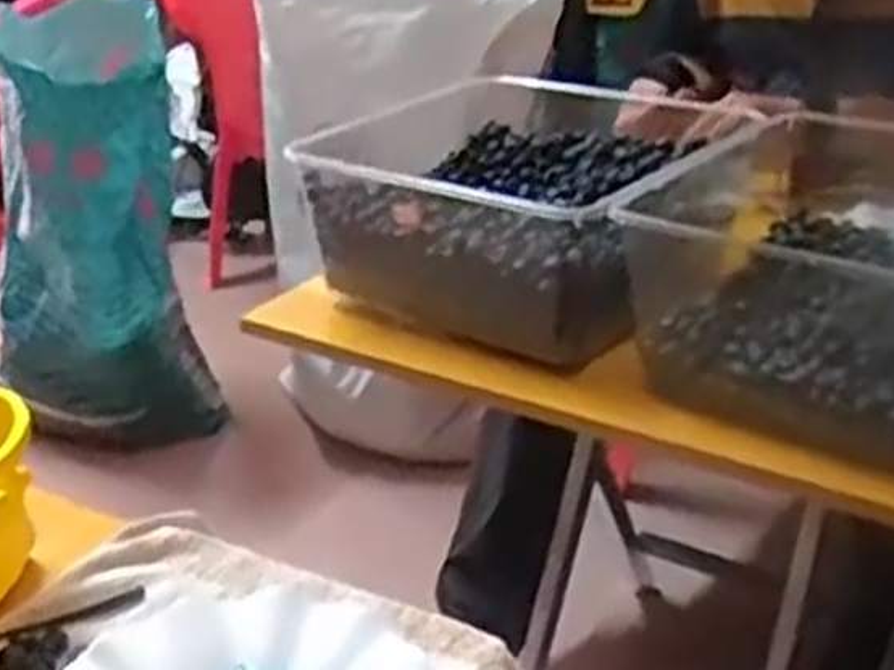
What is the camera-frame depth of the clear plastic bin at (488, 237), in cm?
103.6
